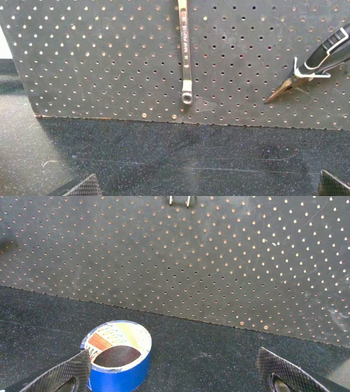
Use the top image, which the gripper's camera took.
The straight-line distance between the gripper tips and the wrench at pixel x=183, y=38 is 25.4 centimeters.
